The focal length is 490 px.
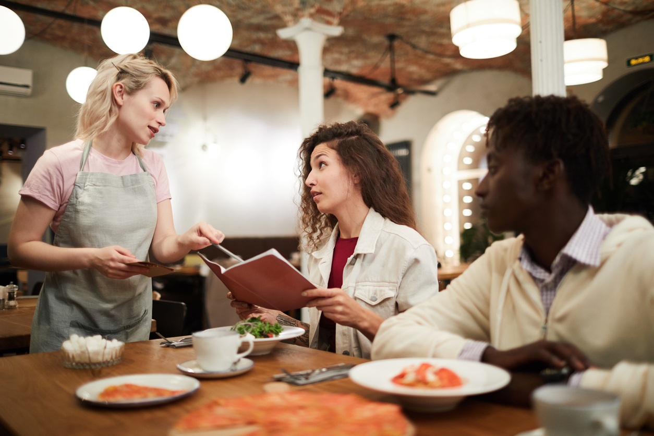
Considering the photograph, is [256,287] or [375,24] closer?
[256,287]

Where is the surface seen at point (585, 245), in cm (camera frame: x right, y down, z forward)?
(55, 6, 106)

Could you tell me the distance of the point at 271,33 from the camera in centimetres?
718

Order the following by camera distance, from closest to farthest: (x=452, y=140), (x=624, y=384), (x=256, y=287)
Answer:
(x=624, y=384)
(x=256, y=287)
(x=452, y=140)

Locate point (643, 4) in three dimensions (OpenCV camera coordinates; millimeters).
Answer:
(4163, -2799, 6500)

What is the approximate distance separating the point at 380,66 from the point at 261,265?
8.02 metres

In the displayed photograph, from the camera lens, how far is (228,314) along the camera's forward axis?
5.03m

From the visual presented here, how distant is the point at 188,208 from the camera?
29.0ft

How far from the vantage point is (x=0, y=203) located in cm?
1059

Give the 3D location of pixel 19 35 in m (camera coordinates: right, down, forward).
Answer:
(-2.16, -1.28, 3.47)

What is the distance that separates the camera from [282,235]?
9.84m

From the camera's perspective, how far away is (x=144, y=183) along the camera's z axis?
196cm

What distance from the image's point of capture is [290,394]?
93cm

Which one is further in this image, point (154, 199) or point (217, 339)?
point (154, 199)

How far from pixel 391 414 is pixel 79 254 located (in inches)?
51.8

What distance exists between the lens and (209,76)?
8.84 meters

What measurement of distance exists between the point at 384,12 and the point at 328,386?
6251 mm

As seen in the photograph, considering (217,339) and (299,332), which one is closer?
(217,339)

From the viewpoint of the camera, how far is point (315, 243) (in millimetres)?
2316

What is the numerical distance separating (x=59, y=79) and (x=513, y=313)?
321 inches

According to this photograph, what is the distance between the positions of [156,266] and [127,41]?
2591 millimetres

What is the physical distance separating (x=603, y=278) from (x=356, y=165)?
1186 mm

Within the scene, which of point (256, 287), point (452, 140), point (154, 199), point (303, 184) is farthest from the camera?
point (452, 140)
